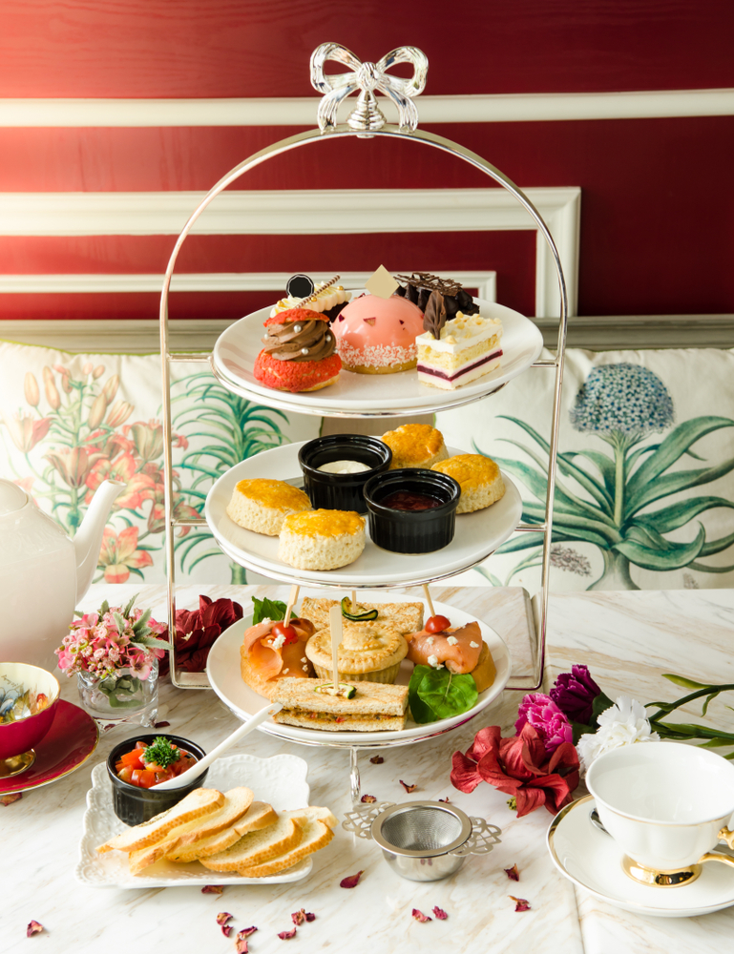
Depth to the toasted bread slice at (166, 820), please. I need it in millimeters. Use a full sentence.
The toasted bread slice at (166, 820) appears at a camera distance of 839 millimeters.
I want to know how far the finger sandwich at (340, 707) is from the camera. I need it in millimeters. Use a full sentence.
Looking through the camera, the finger sandwich at (340, 707) is about 908 millimeters away.
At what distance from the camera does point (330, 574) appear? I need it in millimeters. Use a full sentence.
The range from the camera to point (330, 574) is 889 millimeters.
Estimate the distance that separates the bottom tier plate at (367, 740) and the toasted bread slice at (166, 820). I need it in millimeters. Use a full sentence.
The real-world distance between the bottom tier plate at (367, 740) and the toasted bread slice at (166, 820) is approximately 135 millimeters.
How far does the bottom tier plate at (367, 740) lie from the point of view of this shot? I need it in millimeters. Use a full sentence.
The distance between the camera and the bottom tier plate at (367, 740) comes out to 901 millimeters.
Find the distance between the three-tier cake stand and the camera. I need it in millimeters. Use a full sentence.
The three-tier cake stand sits 910 millimeters from the camera.
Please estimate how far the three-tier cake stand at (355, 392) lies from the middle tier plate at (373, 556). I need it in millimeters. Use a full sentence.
The direct distance between the three-tier cake stand at (355, 392) and the middle tier plate at (373, 556) works out to 105 millimeters.
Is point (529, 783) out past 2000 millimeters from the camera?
no
